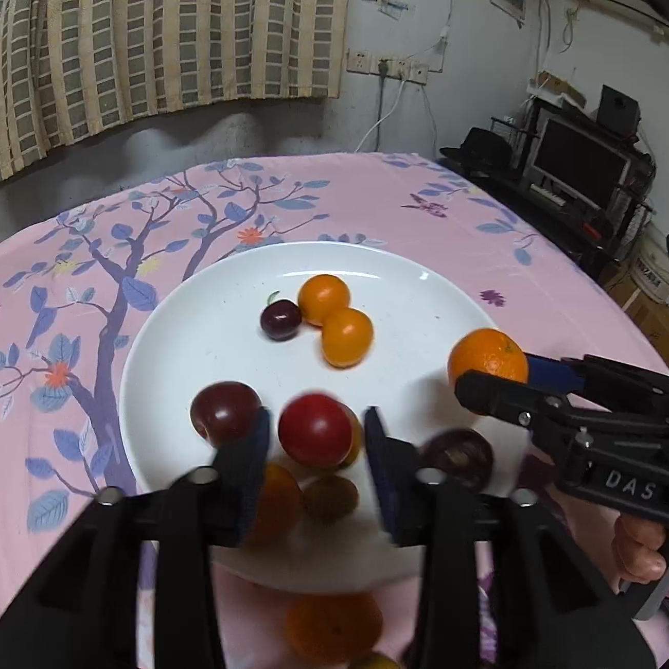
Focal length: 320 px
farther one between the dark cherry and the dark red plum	the dark cherry
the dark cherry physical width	2.9 cm
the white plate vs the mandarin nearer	the mandarin
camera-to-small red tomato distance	11.8 cm
